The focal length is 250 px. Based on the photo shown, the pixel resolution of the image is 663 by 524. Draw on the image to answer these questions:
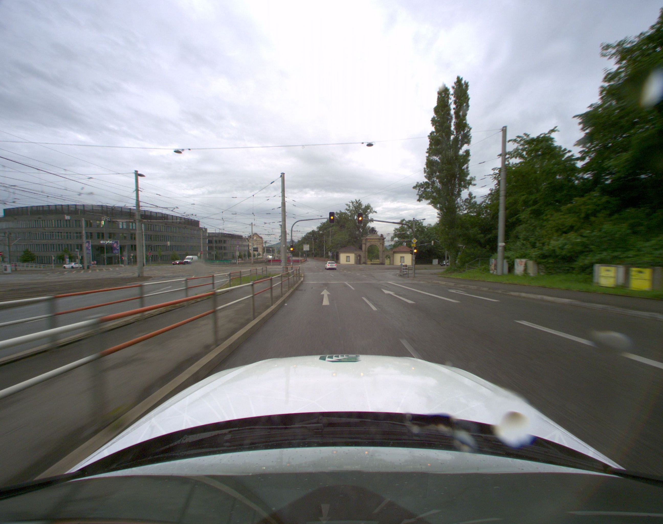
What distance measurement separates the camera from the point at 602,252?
486 inches

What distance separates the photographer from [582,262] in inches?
506

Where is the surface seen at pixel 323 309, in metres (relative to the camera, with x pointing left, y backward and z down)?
(0.43, -8.41, 1.64)

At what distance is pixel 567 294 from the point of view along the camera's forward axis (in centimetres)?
977

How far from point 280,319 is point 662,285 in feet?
44.0

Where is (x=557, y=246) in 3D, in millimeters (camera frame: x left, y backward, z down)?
(-12406, -13892, -771)

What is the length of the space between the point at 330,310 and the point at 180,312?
4.68 meters

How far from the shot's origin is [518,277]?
16.8 meters

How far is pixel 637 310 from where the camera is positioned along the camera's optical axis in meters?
6.68

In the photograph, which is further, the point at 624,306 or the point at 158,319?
the point at 624,306

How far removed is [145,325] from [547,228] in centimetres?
2401

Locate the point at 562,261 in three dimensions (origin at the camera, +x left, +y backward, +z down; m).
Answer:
(-13.03, -14.27, 0.07)

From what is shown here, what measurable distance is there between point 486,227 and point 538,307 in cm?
2606

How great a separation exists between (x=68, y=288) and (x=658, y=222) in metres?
34.6

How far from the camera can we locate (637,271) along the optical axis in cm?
949

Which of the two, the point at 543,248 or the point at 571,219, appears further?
the point at 571,219

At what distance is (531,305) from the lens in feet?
27.6

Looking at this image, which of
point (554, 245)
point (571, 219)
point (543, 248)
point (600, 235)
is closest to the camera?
point (600, 235)

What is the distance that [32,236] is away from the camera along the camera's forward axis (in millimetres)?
77245

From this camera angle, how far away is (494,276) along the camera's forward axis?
18738 millimetres

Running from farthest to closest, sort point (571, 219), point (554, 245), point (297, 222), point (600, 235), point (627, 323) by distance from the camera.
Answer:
1. point (297, 222)
2. point (571, 219)
3. point (554, 245)
4. point (600, 235)
5. point (627, 323)

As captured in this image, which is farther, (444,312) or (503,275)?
(503,275)

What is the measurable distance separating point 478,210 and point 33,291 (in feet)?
138
